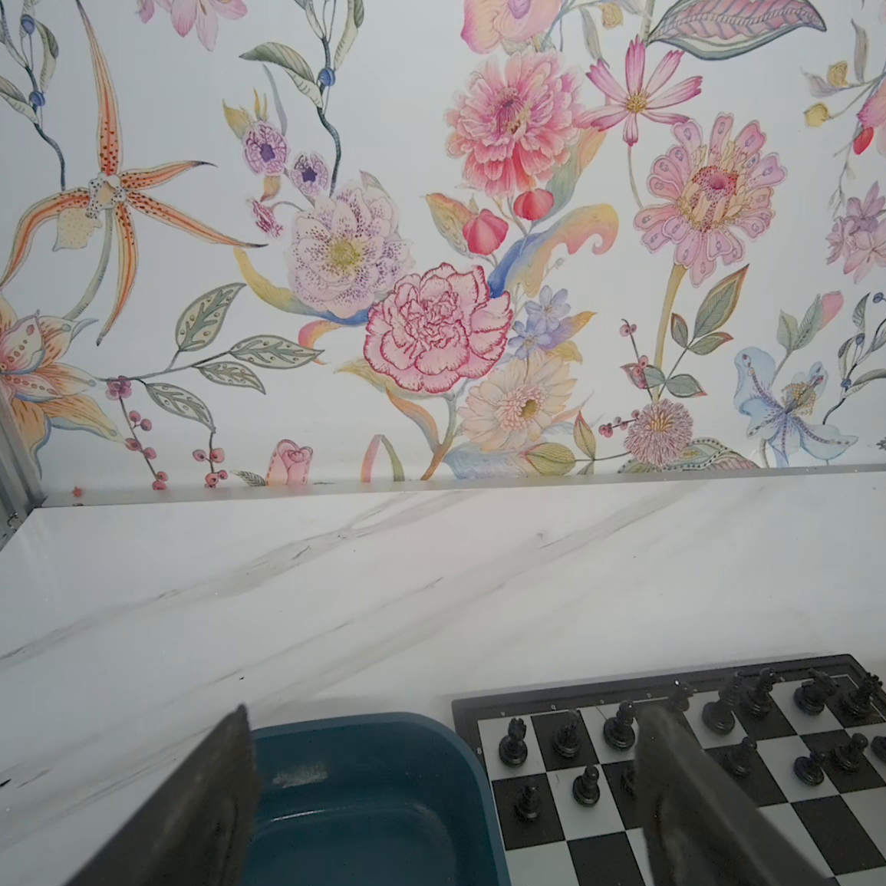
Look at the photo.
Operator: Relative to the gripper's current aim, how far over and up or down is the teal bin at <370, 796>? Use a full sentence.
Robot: The lateral and vertical move bringing the gripper in line with the teal bin at <370, 796> is 4.4 centimetres to the left and 22.9 centimetres down.
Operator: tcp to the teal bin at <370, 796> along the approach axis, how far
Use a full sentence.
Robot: The teal bin at <370, 796> lies ahead of the gripper tips, along the gripper axis, by 13.0 centimetres.
